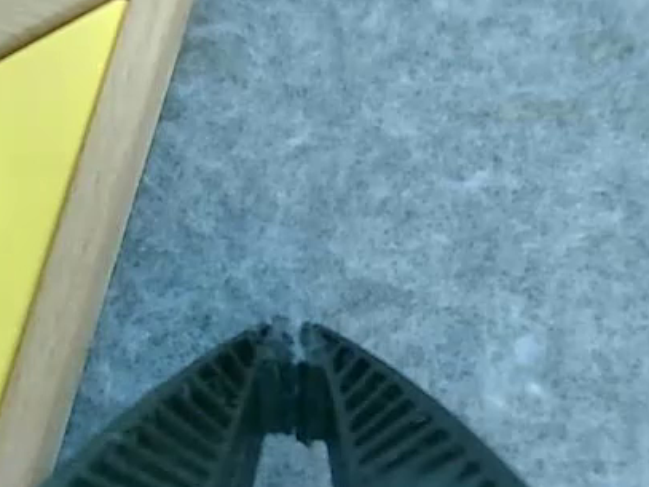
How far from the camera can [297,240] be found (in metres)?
0.141

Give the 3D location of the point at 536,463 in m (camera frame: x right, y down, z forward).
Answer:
(0.039, 0.040, 0.133)

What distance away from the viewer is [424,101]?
14.4cm

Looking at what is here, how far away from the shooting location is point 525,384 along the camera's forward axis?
135 millimetres

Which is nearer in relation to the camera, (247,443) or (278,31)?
(247,443)

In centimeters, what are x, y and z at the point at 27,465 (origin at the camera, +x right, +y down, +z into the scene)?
(-5.1, 3.8, 12.9)

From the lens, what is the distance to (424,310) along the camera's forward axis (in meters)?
0.138

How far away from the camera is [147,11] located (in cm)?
13.9

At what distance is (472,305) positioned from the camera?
5.42 inches

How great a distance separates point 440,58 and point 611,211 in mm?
45

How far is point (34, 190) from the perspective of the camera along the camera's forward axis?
0.135 metres

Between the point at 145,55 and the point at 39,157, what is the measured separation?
0.091 ft

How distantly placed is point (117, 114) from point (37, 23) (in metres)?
0.025

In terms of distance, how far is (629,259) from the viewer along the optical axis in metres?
0.138

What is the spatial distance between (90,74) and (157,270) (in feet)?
0.130

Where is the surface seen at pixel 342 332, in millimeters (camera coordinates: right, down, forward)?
(3, 17, 138)

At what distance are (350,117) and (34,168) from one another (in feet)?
0.200

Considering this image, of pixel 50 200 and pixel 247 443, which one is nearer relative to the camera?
pixel 247 443

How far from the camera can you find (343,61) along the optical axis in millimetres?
145
